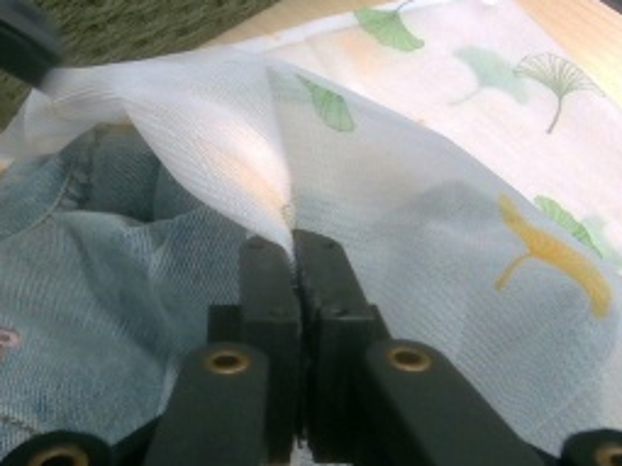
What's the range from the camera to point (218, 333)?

around 81 millimetres

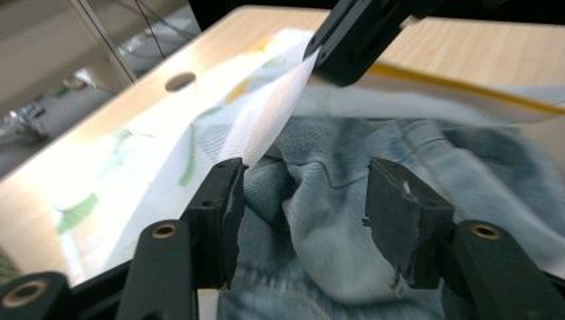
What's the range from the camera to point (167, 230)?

around 67 millimetres

